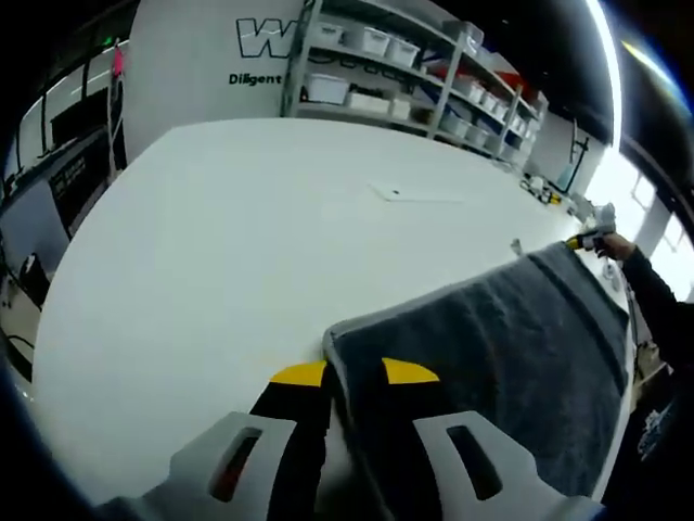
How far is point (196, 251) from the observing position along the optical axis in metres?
0.170

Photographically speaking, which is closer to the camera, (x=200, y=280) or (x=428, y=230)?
(x=200, y=280)

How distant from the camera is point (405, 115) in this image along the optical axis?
7.221 ft

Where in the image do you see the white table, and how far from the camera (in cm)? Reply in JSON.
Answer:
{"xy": [239, 250], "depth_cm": 18.3}

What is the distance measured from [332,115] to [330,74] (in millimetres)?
501

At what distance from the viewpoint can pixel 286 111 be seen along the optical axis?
1869 millimetres

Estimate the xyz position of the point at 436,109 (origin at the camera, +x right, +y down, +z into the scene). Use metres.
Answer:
(0.926, -1.627, 1.974)

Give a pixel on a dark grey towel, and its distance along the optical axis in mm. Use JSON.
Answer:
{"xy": [510, 337], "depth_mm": 152}

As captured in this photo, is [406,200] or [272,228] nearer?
[272,228]

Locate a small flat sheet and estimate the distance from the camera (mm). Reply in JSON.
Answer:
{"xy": [396, 194], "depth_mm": 333}

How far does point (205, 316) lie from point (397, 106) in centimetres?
267.9

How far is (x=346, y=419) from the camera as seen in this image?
0.320 ft

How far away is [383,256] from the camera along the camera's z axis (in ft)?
0.716

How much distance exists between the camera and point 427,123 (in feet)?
8.195

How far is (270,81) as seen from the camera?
1678 millimetres

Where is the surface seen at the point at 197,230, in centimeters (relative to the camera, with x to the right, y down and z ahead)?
(-15.0, -2.8, 18.8)

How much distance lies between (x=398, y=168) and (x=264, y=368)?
0.435 m

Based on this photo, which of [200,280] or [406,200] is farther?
[406,200]

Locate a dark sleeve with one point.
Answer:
[657, 293]

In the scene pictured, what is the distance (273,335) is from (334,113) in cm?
263.0

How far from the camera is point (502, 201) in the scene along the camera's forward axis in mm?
505
